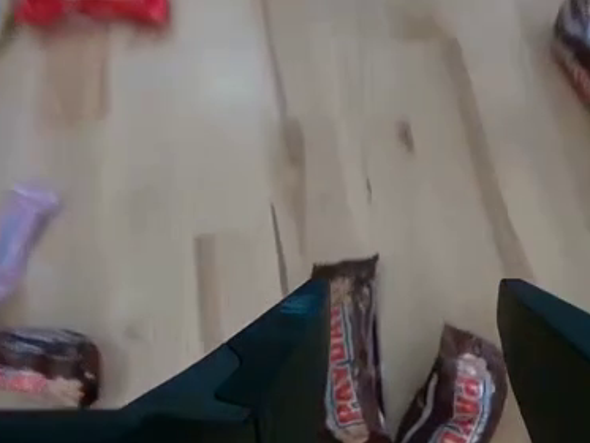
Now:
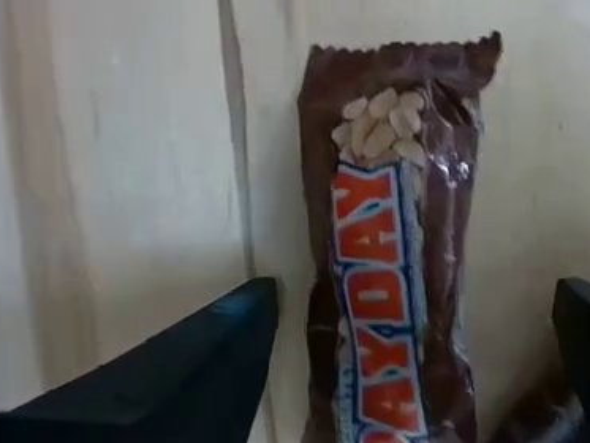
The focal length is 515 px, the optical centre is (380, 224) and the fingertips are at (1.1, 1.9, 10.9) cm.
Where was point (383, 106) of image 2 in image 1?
[338, 283]
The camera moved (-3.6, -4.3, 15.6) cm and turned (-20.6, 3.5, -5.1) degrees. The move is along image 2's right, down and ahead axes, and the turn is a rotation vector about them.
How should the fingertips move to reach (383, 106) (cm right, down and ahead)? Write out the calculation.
In image 1: (338, 283)
Lens distortion: small
Without the rotation = (338, 283) rotated by (20.6, -3.5, 5.1) degrees = (308, 89)
Parallax in x = 308 - 383 = -75 px
Pixels from centre = 308 - 380 = -72 px
Depth = (focal length × move right - pixels from centre × move ahead) / parallax = (515 × (-3.6) - (-72) × 15.6) / (-75) = (-1854 - (-1123.2)) / (-75) = -730.8 / (-75) = 9.7 cm
Right of the camera = (x - centre x) × depth / focal length = (383 - 380) × 9.7 / 515 = 0.1 cm
Down from the camera = (y - centre y) × depth / focal length = (106 - 224) × 9.7 / 515 = -2.2 cm
Offset = (right, down, depth) - fingertips = (0.1, -2.2, 9.7) - (1.1, 1.9, 10.9) = (-1.0, -4.1, -1.2) cm
If I closed now, would that point be between the fingertips? no
